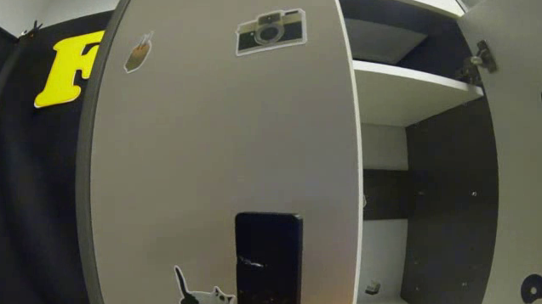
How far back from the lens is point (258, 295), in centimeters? 10 cm.
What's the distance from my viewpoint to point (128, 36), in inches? 10 in.
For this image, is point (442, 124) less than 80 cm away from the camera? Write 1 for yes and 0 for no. 1
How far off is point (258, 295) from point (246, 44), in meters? 0.18 m.
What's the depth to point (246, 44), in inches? 7 in.
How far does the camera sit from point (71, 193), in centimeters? 60 cm.
